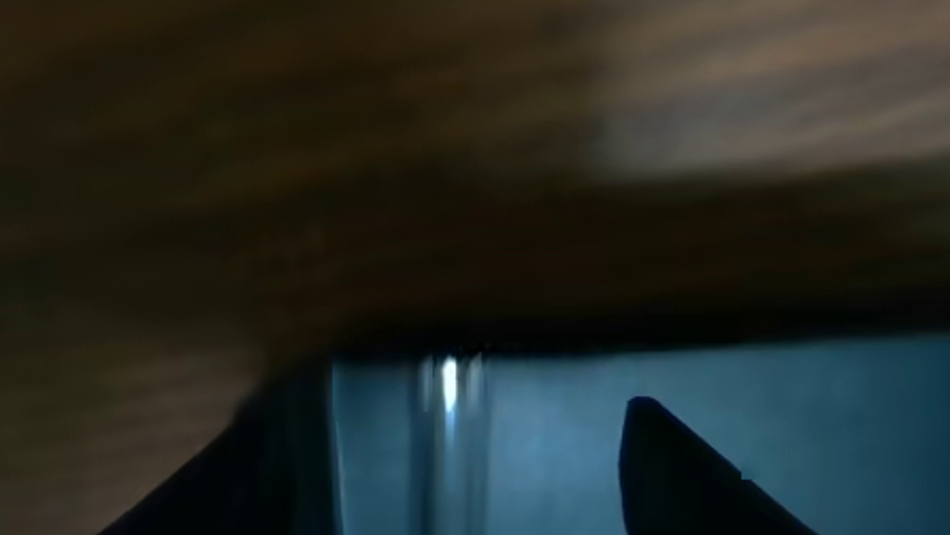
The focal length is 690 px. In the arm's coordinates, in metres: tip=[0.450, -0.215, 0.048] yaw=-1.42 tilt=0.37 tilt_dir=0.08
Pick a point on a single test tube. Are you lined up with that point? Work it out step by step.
Single test tube: at (450, 457)
Going straight down, the gripper lands at: (454, 329)
Gap right in the image: about 0.001 m
Gap up in the image: about -0.028 m
Image right, in the arm's axes = (cos(yaw), sin(yaw)) = (cos(-1.42), sin(-1.42)) = (0.150, -0.989)
Image up, in the arm's axes = (-sin(yaw), cos(yaw)) = (0.989, 0.150)
Move = gap right * image right + gap up * image up = 0.001 * (0.150, -0.989) + (-0.028) * (0.989, 0.150) = (-0.028, -0.005) m
New position = tip + move = (0.450, -0.215) + (-0.028, -0.005) = (0.422, -0.220) m
Length of the move = sqrt((-0.028)^2 + (-0.005)^2) = 0.028 m
Lined up (within 0.02 m)? 0.028 >= 0.02, so no
